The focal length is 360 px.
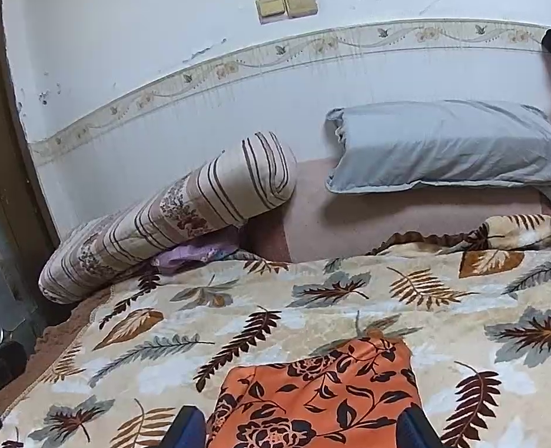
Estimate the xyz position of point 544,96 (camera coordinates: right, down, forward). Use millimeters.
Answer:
(809, -466, 863)

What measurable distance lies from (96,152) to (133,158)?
0.564ft

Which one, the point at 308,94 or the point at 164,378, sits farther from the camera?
the point at 308,94

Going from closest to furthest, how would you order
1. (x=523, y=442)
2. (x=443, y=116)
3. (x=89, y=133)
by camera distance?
(x=523, y=442) → (x=443, y=116) → (x=89, y=133)

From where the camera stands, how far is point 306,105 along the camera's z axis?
1.051 meters

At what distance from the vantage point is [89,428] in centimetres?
42.2

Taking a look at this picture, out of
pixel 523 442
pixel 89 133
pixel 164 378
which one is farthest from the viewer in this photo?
pixel 89 133

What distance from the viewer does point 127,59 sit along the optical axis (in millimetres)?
1105

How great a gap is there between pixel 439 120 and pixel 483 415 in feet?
2.170

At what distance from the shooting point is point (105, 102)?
1.166 m

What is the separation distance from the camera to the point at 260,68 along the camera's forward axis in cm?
104.4

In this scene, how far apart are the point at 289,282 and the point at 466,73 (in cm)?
81.5

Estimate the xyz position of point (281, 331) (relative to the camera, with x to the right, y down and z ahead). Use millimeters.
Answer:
(10, 179, 589)

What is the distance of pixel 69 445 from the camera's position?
390 millimetres

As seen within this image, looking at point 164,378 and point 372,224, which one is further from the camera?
point 372,224

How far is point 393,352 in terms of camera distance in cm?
39.7

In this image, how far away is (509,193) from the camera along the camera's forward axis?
2.325 feet

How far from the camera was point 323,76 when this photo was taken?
3.332 ft

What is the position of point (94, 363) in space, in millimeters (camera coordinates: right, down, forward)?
(-366, 254, 615)

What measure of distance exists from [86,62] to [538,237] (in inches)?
58.95

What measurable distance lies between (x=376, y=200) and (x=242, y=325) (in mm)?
405

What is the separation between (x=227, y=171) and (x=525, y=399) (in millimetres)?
648

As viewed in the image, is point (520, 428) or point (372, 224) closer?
point (520, 428)
